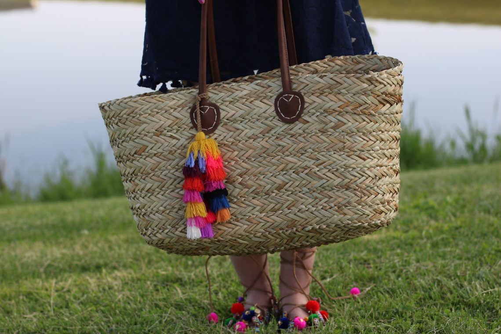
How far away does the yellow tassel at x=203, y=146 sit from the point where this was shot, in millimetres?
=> ~1297 millimetres.
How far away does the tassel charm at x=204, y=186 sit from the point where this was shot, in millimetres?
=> ~1318 millimetres.
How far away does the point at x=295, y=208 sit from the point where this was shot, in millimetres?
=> ~1327 millimetres.
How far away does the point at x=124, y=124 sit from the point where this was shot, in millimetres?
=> ~1350 millimetres.
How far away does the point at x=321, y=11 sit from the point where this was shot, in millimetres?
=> ~1435 millimetres.
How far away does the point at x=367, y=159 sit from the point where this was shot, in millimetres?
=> ~1329 millimetres.
